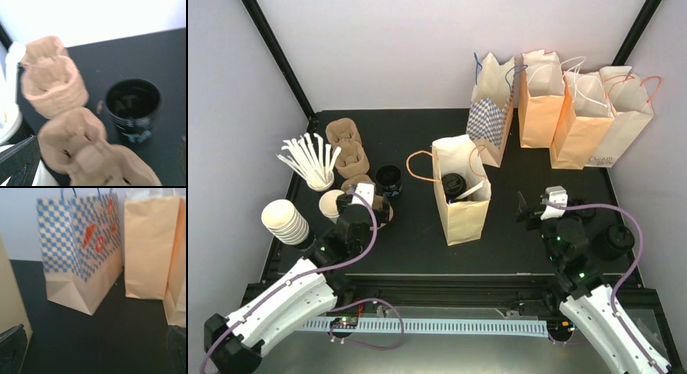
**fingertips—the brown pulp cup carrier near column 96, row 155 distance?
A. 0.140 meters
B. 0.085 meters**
A

